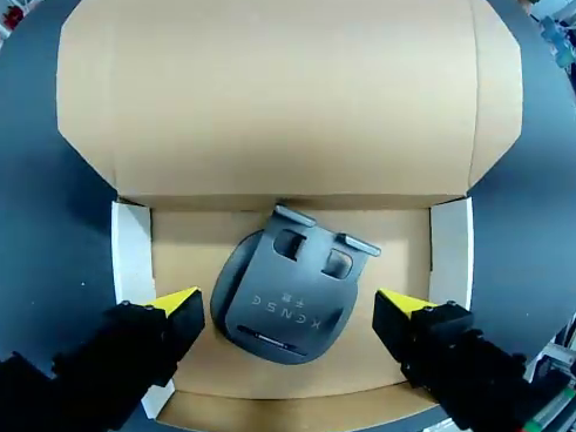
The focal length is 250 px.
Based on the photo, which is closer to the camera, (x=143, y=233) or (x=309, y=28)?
(x=309, y=28)

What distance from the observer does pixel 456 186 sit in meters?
0.109

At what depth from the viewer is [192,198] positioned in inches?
4.47

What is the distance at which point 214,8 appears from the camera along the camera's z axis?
0.072 m

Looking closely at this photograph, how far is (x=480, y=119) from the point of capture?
0.309 ft

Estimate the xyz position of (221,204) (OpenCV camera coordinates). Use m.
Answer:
(-0.035, -0.006, 0.126)

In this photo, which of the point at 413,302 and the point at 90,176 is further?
the point at 90,176

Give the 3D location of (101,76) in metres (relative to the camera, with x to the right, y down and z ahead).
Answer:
(-0.087, -0.063, 0.077)

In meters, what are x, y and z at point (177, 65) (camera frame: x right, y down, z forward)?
(-0.046, -0.062, 0.081)

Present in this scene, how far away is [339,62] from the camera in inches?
3.36

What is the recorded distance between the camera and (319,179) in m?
0.106

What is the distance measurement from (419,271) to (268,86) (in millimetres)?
144

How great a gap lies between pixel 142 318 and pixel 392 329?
0.090 metres

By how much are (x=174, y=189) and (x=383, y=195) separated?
0.323ft

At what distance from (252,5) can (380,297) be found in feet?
0.439

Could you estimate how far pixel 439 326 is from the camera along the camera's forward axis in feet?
0.192

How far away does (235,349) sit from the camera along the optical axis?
0.461 ft

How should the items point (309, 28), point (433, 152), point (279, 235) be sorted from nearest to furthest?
point (309, 28) < point (433, 152) < point (279, 235)

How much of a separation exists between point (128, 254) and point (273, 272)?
0.270 feet

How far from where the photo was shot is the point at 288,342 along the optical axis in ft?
0.413

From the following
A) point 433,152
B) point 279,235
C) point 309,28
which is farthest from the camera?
point 279,235

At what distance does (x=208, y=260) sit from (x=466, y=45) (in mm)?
191
